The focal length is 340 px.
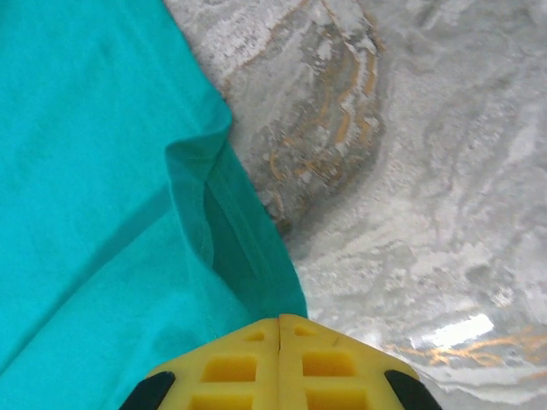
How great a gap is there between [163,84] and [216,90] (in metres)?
0.026

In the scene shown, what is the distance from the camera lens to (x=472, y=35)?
0.450ft

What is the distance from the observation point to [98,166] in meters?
0.176

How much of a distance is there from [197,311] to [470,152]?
0.145m

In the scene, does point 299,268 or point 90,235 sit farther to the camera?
point 90,235

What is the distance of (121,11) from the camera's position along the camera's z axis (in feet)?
0.537

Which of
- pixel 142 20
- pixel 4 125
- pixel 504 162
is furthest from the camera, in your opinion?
pixel 4 125

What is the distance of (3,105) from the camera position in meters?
0.185

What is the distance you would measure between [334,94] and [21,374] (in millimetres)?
230

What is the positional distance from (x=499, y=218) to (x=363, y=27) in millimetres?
99

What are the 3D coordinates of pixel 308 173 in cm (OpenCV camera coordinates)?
(1.6, -1.4, 15.5)

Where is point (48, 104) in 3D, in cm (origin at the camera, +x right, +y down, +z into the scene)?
(-11.8, -5.3, 17.8)

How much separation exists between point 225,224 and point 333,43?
9.5cm

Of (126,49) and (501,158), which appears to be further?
(126,49)

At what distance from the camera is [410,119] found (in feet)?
0.474

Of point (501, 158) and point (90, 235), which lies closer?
point (501, 158)

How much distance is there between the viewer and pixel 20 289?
0.192 metres

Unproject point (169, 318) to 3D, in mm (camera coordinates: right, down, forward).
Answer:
(-53, 59, 174)

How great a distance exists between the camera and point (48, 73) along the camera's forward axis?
0.581 feet

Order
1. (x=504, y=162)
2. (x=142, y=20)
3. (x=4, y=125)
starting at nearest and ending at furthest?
(x=504, y=162)
(x=142, y=20)
(x=4, y=125)

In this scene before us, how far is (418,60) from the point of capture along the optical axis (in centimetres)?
14.2

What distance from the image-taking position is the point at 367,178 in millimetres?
150

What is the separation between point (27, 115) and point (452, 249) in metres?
0.223
